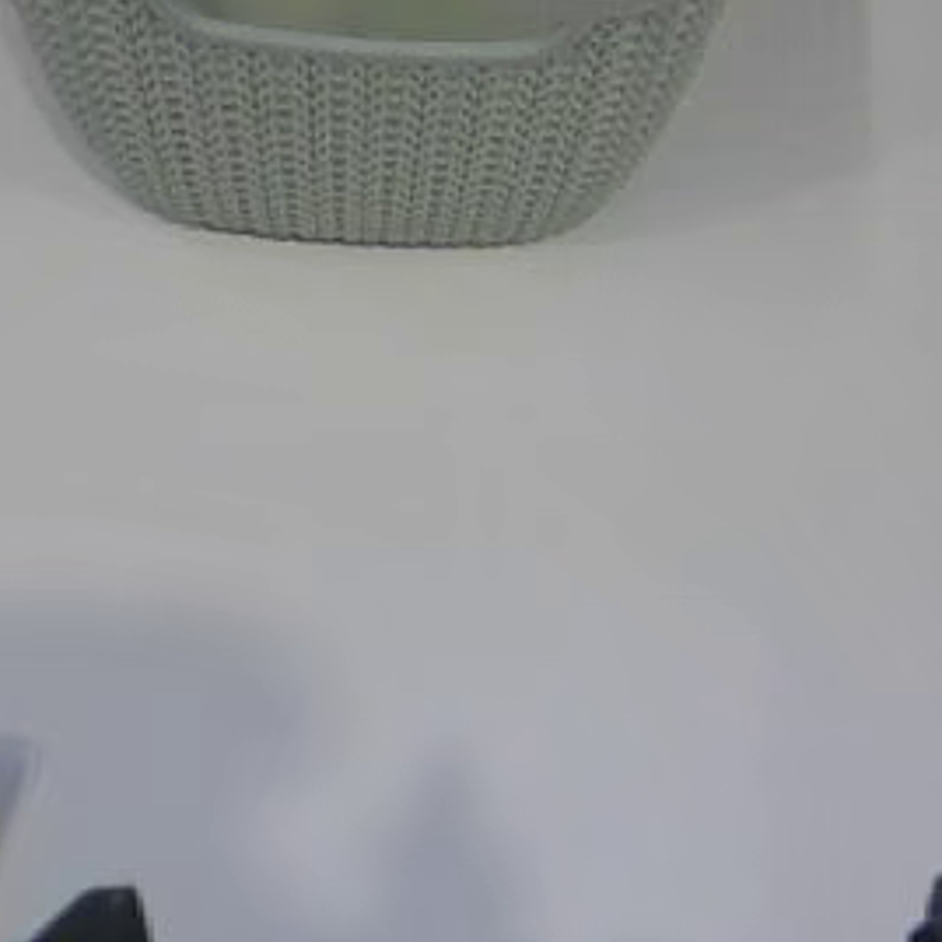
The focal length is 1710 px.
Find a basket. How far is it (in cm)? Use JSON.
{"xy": [471, 138], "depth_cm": 34.2}
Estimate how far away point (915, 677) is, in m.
0.353
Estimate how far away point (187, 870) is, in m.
0.318
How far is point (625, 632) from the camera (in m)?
0.350
